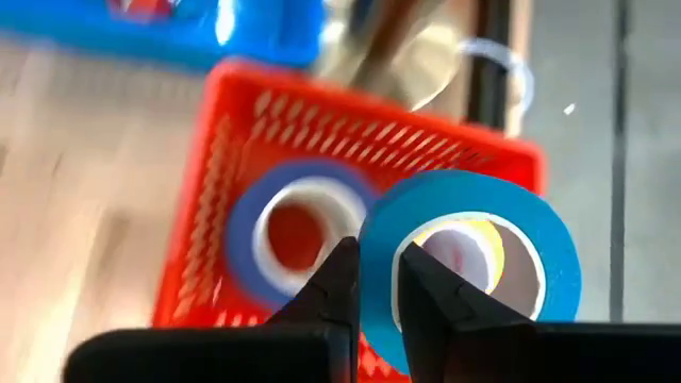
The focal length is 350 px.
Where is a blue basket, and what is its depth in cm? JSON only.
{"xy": [278, 25], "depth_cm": 18.9}
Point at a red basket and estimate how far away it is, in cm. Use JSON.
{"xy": [278, 118], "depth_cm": 15.8}
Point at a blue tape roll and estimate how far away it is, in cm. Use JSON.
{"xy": [394, 219], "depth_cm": 9.9}
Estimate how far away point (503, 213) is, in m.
0.099
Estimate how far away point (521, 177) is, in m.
0.168
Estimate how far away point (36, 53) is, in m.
0.159
